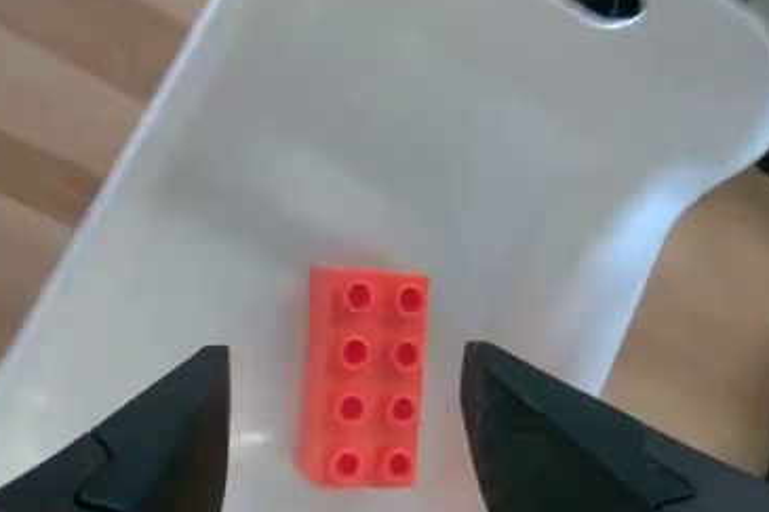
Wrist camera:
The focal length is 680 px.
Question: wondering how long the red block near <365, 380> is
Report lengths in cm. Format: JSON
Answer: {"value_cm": 6.3}

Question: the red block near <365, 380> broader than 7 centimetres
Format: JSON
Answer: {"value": false}

